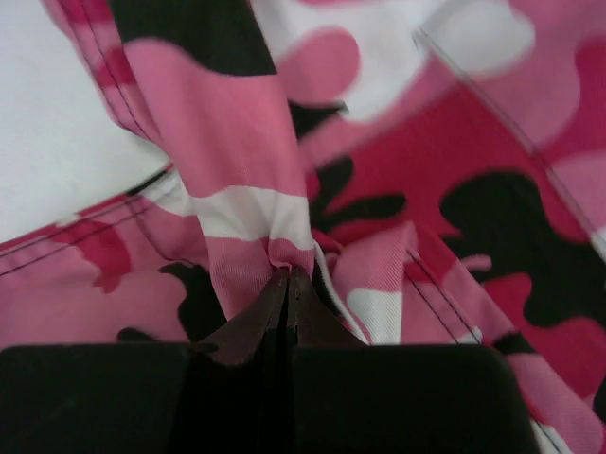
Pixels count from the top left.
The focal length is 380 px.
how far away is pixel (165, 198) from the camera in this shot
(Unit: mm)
175
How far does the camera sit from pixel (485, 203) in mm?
133
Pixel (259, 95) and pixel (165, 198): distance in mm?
68
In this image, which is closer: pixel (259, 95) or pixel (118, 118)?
pixel (259, 95)
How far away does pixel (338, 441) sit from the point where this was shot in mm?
30
